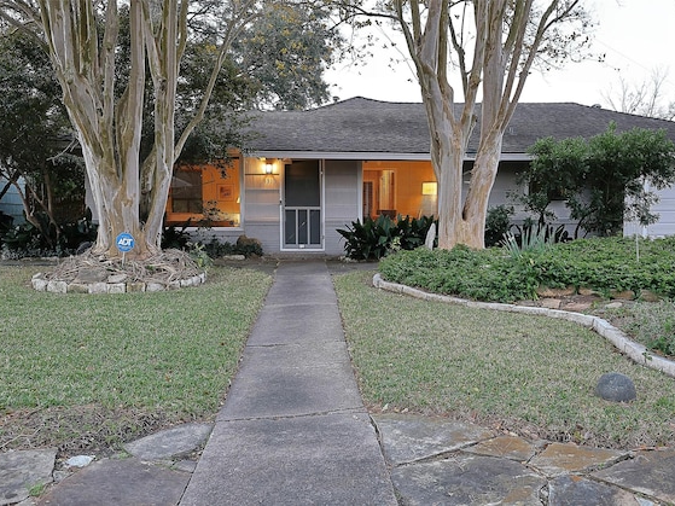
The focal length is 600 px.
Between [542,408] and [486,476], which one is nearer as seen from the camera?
[486,476]

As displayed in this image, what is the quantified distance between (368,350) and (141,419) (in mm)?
2113

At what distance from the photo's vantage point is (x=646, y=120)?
15628 millimetres

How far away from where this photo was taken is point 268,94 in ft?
73.0

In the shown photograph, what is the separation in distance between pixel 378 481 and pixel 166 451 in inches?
47.0

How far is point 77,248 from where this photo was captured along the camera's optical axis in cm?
1237

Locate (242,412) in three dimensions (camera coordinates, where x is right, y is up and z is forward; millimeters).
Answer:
(-607, -1014, 3784)

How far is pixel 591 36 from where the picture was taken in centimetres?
1054

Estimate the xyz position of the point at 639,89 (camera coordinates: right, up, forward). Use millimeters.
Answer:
(17374, 9383, 34340)

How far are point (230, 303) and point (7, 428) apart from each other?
399 centimetres

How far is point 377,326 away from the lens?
602cm

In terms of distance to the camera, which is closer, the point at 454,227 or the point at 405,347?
the point at 405,347

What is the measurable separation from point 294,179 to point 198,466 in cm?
1143

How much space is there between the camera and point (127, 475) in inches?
116

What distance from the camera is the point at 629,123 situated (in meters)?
15.3

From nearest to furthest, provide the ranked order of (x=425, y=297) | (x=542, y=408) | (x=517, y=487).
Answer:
1. (x=517, y=487)
2. (x=542, y=408)
3. (x=425, y=297)

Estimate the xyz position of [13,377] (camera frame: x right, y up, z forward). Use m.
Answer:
(-2.33, -0.90, 4.28)

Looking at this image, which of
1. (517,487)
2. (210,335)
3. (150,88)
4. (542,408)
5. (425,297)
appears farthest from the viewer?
(150,88)

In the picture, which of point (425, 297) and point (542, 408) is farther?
point (425, 297)

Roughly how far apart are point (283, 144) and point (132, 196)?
15.4 ft

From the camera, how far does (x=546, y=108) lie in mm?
16843

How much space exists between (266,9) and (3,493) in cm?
863

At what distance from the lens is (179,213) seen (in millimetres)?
14036
